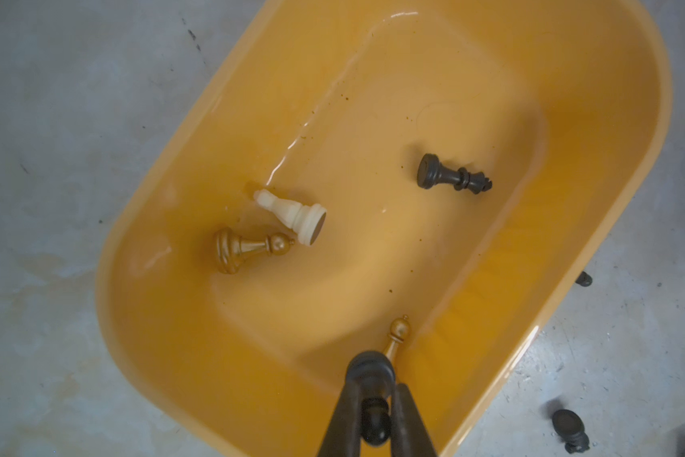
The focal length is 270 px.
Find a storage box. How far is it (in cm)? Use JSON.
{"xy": [161, 318], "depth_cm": 12.7}
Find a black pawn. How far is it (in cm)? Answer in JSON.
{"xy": [369, 373], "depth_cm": 10.5}
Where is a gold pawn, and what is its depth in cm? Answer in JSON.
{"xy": [251, 248], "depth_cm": 15.6}
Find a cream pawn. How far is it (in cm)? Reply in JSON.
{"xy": [291, 213], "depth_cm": 15.1}
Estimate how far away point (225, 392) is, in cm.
12.7
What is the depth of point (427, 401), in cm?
14.0
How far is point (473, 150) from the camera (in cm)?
17.2
